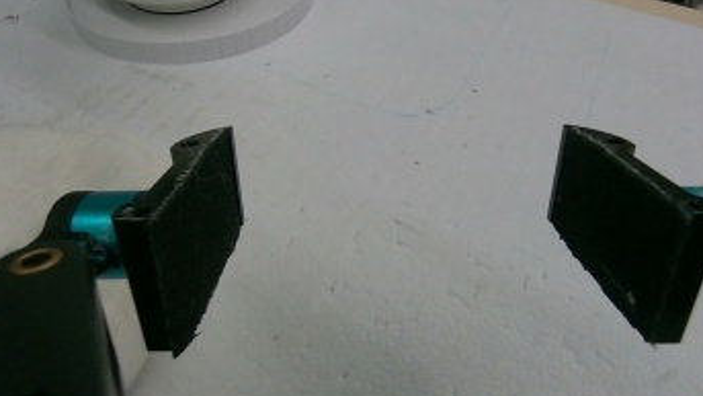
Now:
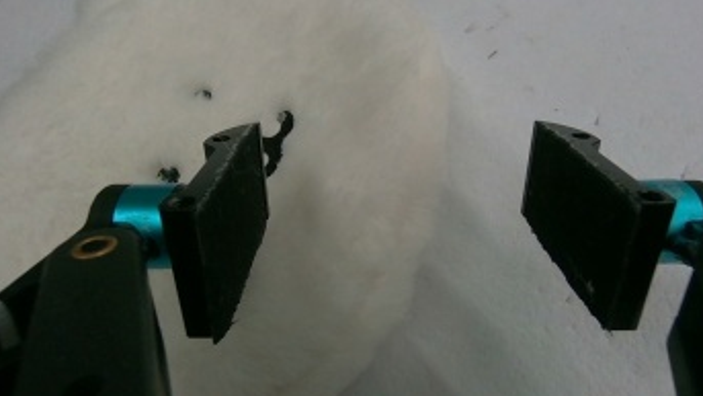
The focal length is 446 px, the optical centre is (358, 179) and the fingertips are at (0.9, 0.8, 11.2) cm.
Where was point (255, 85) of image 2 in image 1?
[15, 219]
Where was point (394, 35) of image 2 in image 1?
[132, 168]
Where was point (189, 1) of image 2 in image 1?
out of view
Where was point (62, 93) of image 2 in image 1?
out of view
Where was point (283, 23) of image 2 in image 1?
[45, 168]
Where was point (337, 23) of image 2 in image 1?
[89, 163]
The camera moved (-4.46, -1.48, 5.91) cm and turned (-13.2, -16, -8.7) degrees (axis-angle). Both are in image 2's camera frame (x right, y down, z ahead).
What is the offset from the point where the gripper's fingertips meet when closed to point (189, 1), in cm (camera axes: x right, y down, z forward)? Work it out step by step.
Same point in image 1: out of view, so can't triangulate
Estimated depth ~ 18.1 cm
Right of the camera = (x - centre x) * depth / focal length = (189 - 358) * 18.1 / 446 = -6.9 cm
Down from the camera = (y - centre y) * depth / focal length = (1 - 179) * 18.1 / 446 = -7.2 cm
From the fingertips = (right, down, depth) - fingertips = (-6.9, -7.2, 18.1) - (0.9, 0.8, 11.2) = (-7.8, -8.0, 6.9) cm
If I closed now, would that point be between the fingertips? no
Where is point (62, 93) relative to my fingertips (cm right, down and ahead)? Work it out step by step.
Same point in image 1: out of view, so can't triangulate
Estimated depth ~ 17.0 cm
Right of the camera = (x - centre x) * depth / focal length = (62 - 358) * 17.0 / 446 = -11.3 cm
Down from the camera = (y - centre y) * depth / focal length = (93 - 179) * 17.0 / 446 = -3.3 cm
From the fingertips = (right, down, depth) - fingertips = (-11.3, -3.3, 17.0) - (0.9, 0.8, 11.2) = (-12.2, -4.1, 5.8) cm
If I closed now, would that point be between the fingertips? no
